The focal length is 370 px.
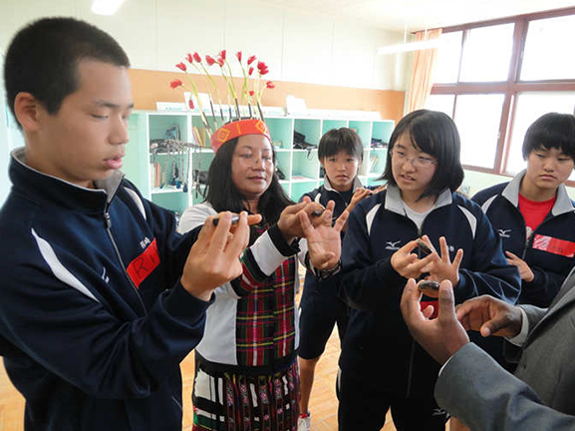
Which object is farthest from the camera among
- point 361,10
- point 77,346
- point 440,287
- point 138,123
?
point 361,10

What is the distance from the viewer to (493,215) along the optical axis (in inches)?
72.5

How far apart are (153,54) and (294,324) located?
4.62 meters

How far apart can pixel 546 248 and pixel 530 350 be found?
1.12m

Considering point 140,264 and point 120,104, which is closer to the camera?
point 120,104

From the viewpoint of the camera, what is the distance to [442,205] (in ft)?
4.62

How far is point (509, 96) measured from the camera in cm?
582

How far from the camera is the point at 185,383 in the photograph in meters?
2.45

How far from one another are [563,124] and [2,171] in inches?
160

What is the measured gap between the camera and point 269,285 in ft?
4.38

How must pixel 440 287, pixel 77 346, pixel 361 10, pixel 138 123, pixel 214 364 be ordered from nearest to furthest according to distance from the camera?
pixel 77 346
pixel 440 287
pixel 214 364
pixel 138 123
pixel 361 10

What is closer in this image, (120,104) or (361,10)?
(120,104)

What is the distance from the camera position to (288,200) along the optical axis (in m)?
1.60

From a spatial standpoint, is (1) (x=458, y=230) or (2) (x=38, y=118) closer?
(2) (x=38, y=118)

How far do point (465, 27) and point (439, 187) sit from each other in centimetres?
621

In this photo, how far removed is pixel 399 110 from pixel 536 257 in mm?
5946

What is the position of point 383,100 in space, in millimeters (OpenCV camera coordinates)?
(1783, -2146, 6959)

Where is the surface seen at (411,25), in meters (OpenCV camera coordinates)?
(2.13, -3.28, 6.44)

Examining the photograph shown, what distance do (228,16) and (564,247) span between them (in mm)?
5083

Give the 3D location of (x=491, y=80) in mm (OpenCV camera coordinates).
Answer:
(3305, -2186, 6047)

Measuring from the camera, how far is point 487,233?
1.40 meters

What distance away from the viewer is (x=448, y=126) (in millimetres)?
1394

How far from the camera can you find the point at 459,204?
143 centimetres
